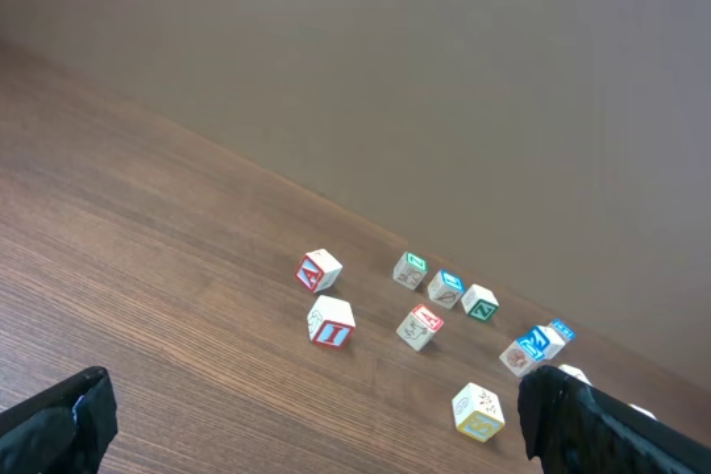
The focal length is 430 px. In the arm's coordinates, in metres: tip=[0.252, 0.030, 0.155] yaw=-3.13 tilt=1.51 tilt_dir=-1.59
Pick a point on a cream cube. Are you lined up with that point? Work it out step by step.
Cream cube: pixel (477, 412)
Spot straight below the gripper: below the picture
Offset right in the picture ≈ 0.207 m
Offset up in the picture ≈ 0.163 m
Picture right, in the arm's axes = (cos(yaw), sin(yaw)) = (cos(-3.13), sin(-3.13)) = (-1.000, -0.012)
Picture up, in the arm's axes = (-sin(yaw), cos(yaw)) = (0.012, -1.000)
Move = offset right × picture right + offset up × picture up = 0.207 × (-1.000, -0.012) + 0.163 × (0.012, -1.000) = (-0.205, -0.165) m
New position = tip + move = (0.252, 0.030) + (-0.205, -0.165) = (0.047, -0.135) m
Distance to move = √((-0.205)² + (-0.165)²) = 0.263 m
Lined up (within 0.02 m)? 0.263 ≥ 0.02, so no
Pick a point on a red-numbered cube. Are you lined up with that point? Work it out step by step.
Red-numbered cube: pixel (319, 269)
Spot straight below the gripper: below the picture
Offset right in the picture ≈ 0.062 m
Offset up in the picture ≈ 0.277 m
Picture right, in the arm's axes = (cos(yaw), sin(yaw)) = (cos(-3.13), sin(-3.13)) = (-1.000, -0.012)
Picture up, in the arm's axes = (-sin(yaw), cos(yaw)) = (0.012, -1.000)
Move = offset right × picture right + offset up × picture up = 0.062 × (-1.000, -0.012) + 0.277 × (0.012, -1.000) = (-0.059, -0.278) m
New position = tip + move = (0.252, 0.030) + (-0.059, -0.278) = (0.193, -0.248) m
Distance to move = √((-0.059)² + (-0.278)²) = 0.284 m
Lined up (within 0.02 m)? 0.284 ≥ 0.02, so no
